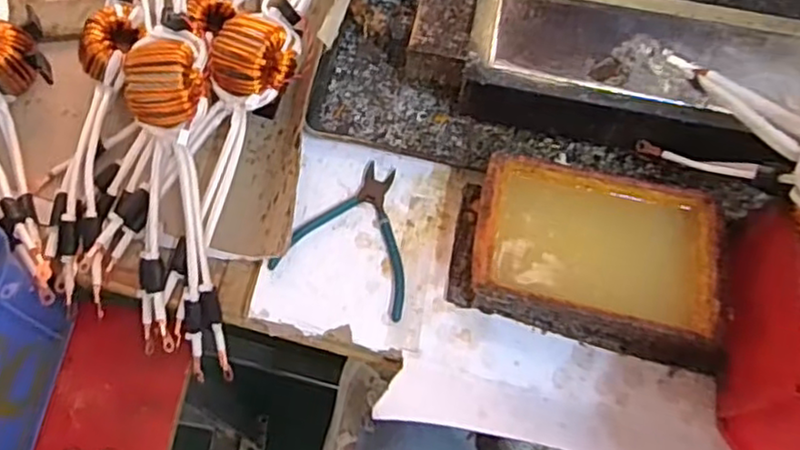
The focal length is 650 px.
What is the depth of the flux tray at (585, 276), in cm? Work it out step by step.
Edges: (454, 231), (720, 287)
True span across the view ≈ 23.7 cm
Span in the image = √((720 - 454)² + (287 - 231)²) = 272 px
Distance from the camera = focal length × true span / span in the image = 650 × 23.7 / 272 = 56.6 cm
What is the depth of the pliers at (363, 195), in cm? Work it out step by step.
Edges: (392, 169), (392, 322)
True span across the view ≈ 14.5 cm
Span in the image = 322 - 169 = 153 px
Distance from the camera = focal length × true span / span in the image = 650 × 14.5 / 153 = 61.6 cm
